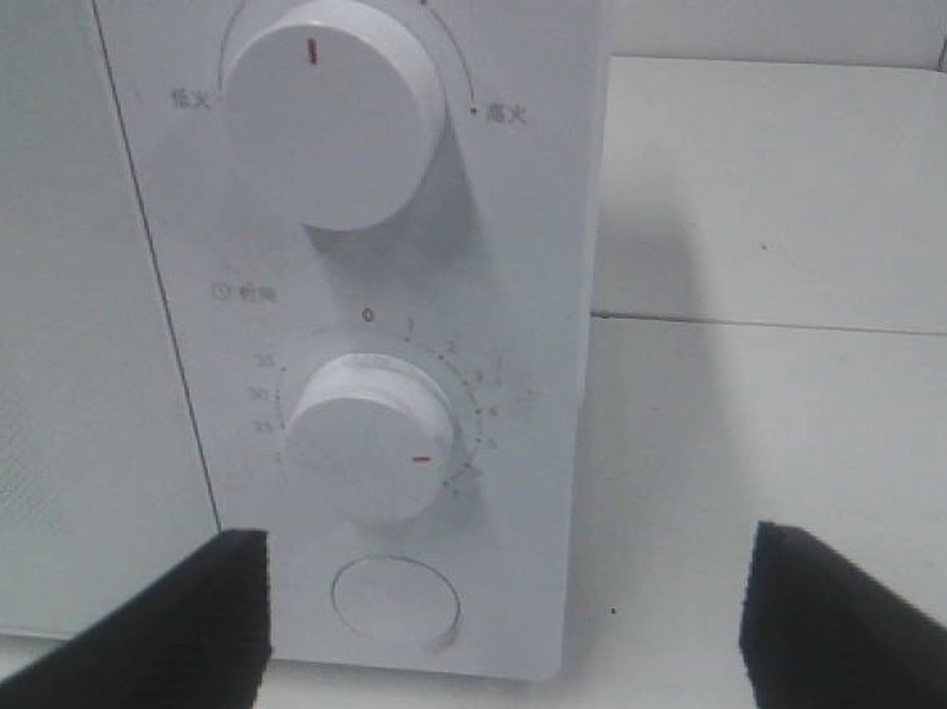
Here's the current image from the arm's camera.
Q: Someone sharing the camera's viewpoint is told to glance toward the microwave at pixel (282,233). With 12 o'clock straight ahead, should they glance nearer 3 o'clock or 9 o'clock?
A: 9 o'clock
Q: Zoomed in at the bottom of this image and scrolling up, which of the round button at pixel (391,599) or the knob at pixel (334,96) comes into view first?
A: the round button
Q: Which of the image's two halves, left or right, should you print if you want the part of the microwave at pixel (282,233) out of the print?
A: right
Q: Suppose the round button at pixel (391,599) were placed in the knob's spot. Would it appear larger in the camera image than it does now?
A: yes
